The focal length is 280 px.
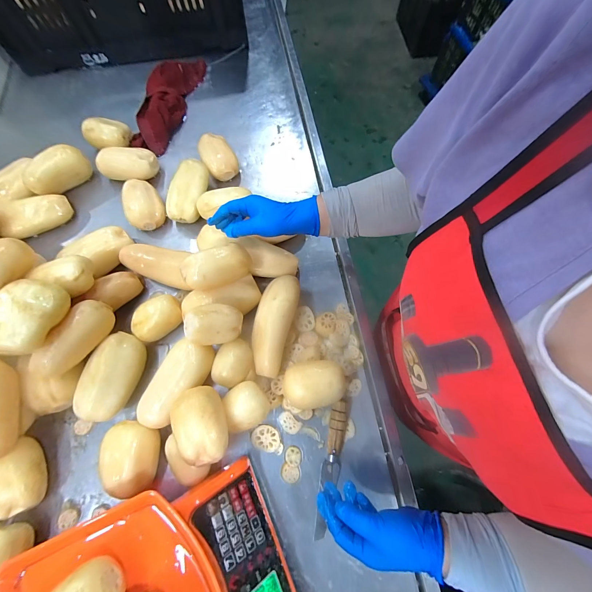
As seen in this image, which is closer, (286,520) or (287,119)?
(286,520)

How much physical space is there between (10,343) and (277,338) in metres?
0.364

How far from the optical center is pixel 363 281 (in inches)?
59.57

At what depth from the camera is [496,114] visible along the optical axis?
183mm

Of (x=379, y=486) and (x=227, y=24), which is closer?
(x=379, y=486)

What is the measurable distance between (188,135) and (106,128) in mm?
172

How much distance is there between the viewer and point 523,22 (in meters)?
0.167

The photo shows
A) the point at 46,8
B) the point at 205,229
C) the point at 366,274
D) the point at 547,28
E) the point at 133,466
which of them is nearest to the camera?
the point at 547,28

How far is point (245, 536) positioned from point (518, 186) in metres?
0.498

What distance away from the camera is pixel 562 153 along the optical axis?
16.0 cm

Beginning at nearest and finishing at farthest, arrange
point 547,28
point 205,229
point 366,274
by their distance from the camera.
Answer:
1. point 547,28
2. point 205,229
3. point 366,274

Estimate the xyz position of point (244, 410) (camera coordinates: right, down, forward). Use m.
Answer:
(-0.077, 0.172, 0.418)

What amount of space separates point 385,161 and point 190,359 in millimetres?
1758

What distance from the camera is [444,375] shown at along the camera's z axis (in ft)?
0.780

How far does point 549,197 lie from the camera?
6.53 inches

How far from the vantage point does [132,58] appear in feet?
2.548

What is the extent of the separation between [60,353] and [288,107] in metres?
0.717

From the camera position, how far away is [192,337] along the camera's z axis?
42.8 cm

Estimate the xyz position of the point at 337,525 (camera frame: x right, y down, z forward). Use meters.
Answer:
(0.052, 0.287, 0.349)

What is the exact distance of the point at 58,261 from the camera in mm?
459

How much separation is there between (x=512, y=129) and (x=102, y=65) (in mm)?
1034

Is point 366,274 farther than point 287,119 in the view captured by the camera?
Yes

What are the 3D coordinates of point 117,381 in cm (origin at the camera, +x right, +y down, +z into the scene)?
(-28.6, 13.6, 44.6)
